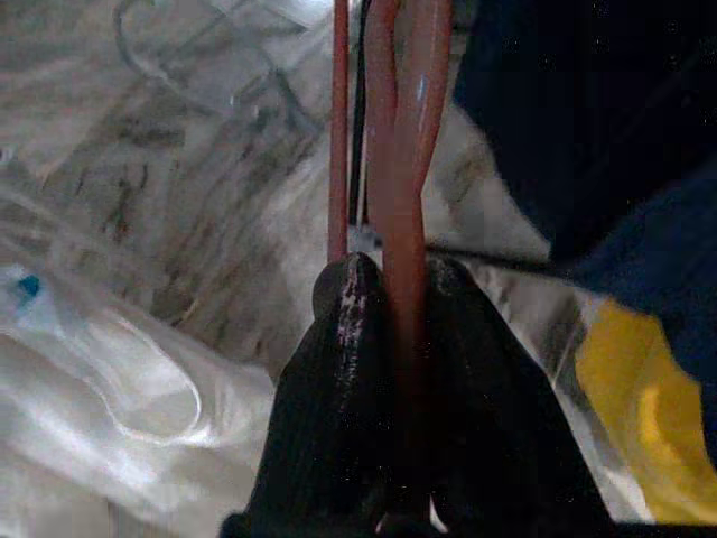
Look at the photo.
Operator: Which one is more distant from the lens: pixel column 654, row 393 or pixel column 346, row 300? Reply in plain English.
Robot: The more distant is pixel column 654, row 393.
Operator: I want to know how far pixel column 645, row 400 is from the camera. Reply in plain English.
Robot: About 44.2 cm.
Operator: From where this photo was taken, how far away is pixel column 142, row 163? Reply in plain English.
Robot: The camera is 100.5 cm from pixel column 142, row 163.
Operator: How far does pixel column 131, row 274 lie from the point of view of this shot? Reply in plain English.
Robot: Roughly 86.1 cm from the viewpoint.
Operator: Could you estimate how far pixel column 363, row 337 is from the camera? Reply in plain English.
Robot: Roughly 6.6 cm.
